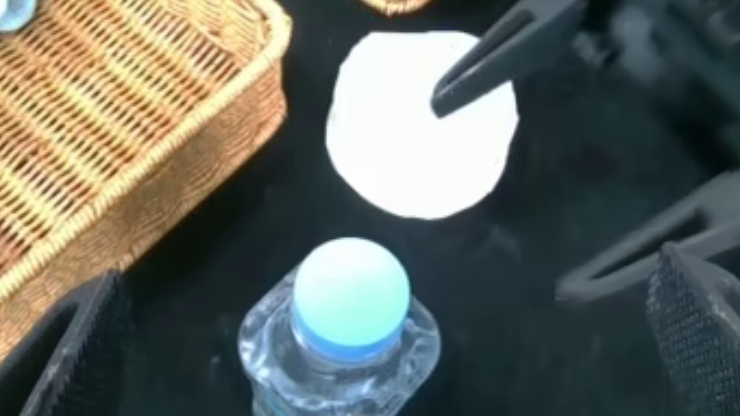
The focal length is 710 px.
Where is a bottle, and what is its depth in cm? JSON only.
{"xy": [338, 332], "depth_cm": 18.5}
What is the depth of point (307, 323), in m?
0.186
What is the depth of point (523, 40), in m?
0.269
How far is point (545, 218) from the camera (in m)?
0.384
